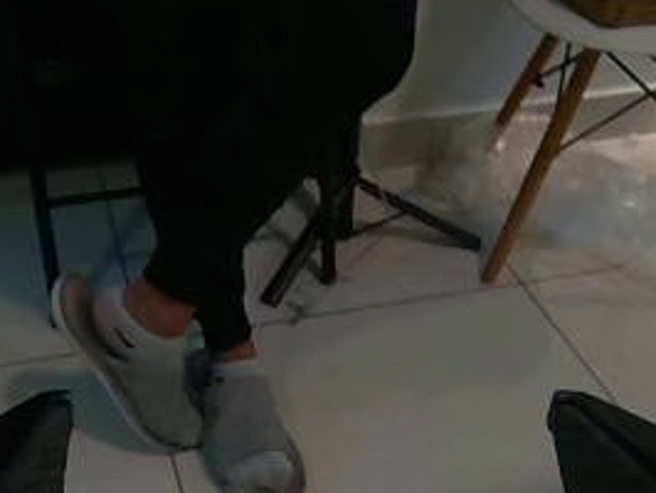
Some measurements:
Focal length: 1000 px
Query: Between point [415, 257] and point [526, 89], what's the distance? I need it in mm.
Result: about 297 millimetres
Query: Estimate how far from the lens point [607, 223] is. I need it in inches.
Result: about 55.6 inches
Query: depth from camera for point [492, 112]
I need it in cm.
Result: about 151.3 centimetres
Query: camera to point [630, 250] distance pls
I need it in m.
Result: about 1.380 metres
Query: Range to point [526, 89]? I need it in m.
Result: about 1.445 metres
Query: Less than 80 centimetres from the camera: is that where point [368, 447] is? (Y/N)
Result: N
